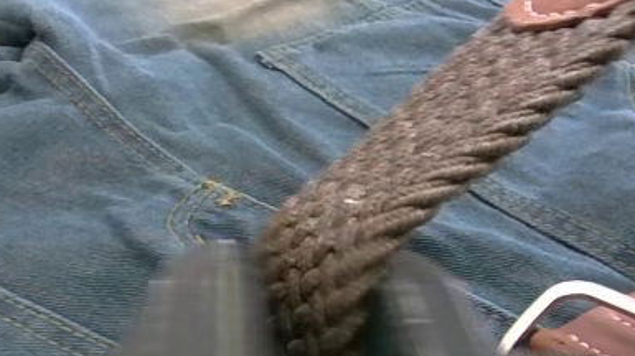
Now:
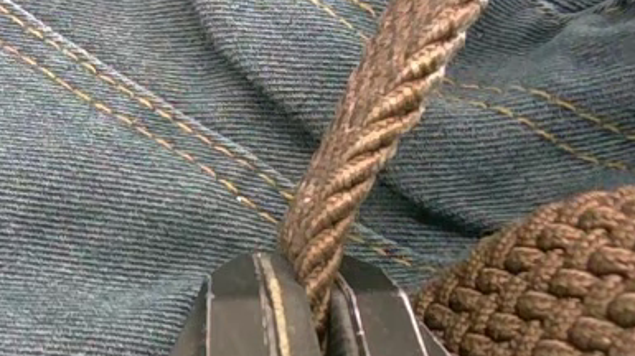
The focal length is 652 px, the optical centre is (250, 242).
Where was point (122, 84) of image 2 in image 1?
out of view
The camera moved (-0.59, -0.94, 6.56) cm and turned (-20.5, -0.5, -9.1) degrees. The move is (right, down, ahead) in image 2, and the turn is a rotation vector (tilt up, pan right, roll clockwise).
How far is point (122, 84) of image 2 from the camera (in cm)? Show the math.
Same point in image 1: out of view, so can't triangulate
Depth: about 11.9 cm
